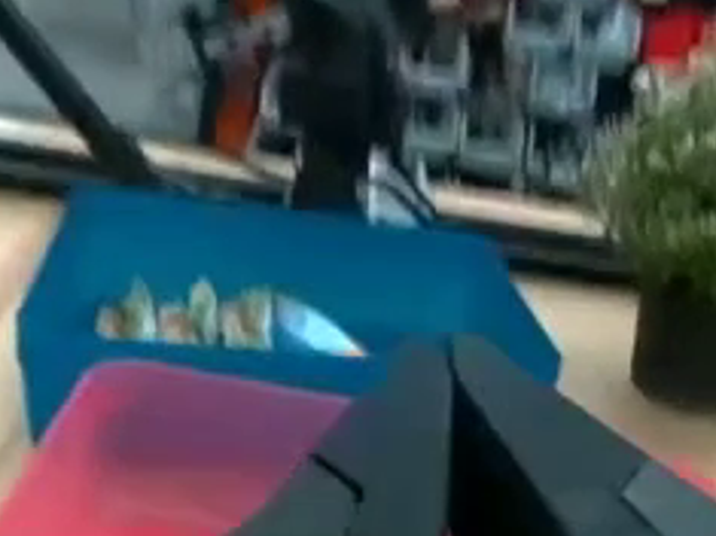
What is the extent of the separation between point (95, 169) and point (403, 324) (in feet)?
0.93

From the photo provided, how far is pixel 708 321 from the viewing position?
562mm

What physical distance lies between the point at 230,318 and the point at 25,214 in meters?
0.24

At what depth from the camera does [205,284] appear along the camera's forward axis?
56.3 centimetres

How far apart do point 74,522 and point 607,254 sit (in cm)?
51.4

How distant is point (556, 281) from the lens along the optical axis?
0.76m

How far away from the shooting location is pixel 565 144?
7.453 ft

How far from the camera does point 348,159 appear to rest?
0.71 m

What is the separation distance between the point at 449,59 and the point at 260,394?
1.97 metres

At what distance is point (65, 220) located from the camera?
1.787 feet

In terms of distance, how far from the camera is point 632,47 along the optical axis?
2170 mm

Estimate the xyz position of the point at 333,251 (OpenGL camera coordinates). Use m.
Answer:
(-0.015, 0.011, -0.601)

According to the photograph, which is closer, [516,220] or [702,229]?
[702,229]

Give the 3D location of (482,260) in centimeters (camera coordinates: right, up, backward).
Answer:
(7.4, 0.5, -59.0)

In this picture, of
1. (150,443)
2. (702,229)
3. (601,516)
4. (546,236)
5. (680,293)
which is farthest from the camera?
(546,236)

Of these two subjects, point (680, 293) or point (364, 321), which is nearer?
point (680, 293)

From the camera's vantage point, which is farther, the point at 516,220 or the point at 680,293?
the point at 516,220

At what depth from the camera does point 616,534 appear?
0.06m

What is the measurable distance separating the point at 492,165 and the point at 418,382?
226.6 centimetres

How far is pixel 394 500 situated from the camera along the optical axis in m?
0.07

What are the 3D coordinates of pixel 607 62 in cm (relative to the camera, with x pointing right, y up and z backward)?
(55.3, 45.7, -217.3)

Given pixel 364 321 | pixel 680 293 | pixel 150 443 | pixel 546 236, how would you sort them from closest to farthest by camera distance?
pixel 150 443 < pixel 680 293 < pixel 364 321 < pixel 546 236

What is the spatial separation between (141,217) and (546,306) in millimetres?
298
